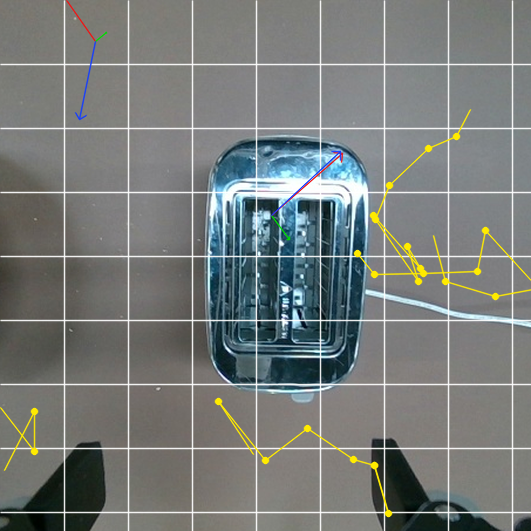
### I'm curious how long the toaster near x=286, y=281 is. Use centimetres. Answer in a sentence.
It's about 24.6 cm long.

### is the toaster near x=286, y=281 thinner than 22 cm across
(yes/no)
Yes.

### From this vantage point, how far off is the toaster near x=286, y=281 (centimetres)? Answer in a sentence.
That's 43.8 cm.

